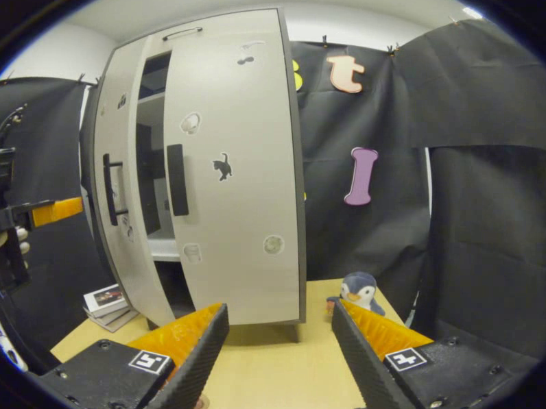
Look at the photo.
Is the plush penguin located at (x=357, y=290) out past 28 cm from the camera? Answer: yes
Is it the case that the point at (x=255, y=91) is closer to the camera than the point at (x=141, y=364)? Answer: no
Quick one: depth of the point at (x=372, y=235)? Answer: 91.3 cm
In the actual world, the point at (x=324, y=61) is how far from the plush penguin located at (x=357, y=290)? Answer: 107.1 cm
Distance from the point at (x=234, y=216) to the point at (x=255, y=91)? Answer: 27.1 cm
